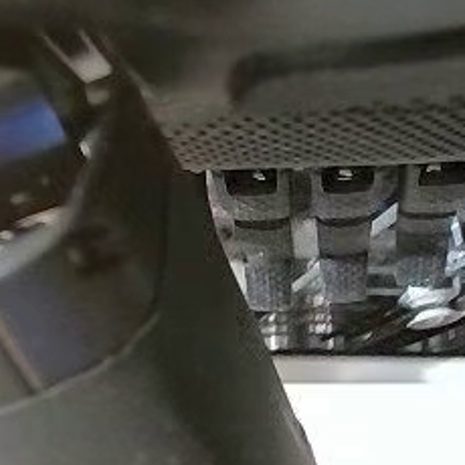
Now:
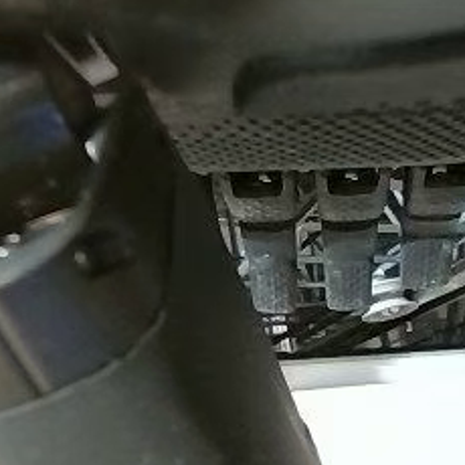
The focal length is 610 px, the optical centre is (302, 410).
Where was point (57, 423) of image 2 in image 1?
on the gripper
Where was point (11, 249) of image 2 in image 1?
on the gripper
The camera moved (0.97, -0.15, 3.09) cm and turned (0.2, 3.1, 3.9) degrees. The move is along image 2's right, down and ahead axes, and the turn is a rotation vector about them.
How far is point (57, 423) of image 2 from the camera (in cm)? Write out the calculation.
Same point in image 1: it moves with the camera, so can't triangulate
Depth ≈ 5.5 cm
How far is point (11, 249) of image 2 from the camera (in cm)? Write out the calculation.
Same point in image 1: it moves with the camera, so can't triangulate
Depth ≈ 4.8 cm
